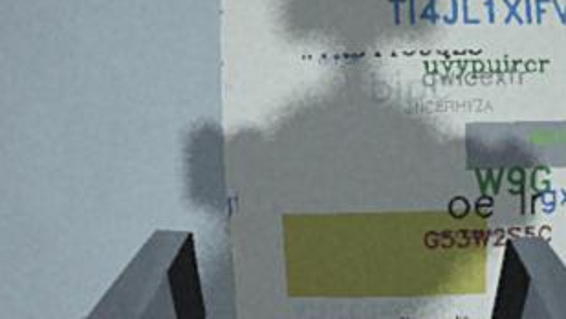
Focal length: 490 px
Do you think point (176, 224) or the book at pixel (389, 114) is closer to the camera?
book at pixel (389, 114)

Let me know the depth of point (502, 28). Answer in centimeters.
17.6

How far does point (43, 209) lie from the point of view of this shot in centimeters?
24.5

